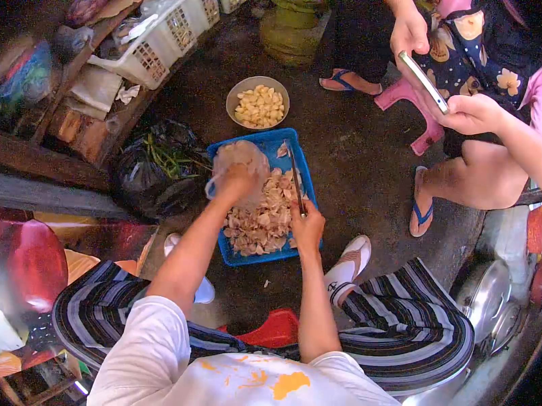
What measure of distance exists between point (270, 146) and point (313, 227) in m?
0.310

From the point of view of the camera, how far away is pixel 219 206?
0.364 metres

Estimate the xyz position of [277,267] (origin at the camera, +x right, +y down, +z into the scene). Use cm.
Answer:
(2.2, 19.7, 61.5)

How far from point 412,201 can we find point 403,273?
37.5 centimetres

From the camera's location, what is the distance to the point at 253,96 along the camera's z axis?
0.601 meters

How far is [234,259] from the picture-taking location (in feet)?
1.935

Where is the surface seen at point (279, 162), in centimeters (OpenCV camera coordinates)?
(2.7, -12.2, 62.8)

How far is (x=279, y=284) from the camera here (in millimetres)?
600

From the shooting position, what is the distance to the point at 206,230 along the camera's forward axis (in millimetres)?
335

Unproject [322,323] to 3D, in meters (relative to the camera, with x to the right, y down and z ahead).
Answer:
(0.096, 0.218, 0.324)

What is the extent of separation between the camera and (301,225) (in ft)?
1.397

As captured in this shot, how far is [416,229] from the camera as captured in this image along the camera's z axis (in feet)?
1.968

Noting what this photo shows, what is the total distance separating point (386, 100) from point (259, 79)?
475mm

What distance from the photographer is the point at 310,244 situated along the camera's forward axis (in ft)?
1.331

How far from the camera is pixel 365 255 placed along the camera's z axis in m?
0.583

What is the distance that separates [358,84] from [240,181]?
0.592m
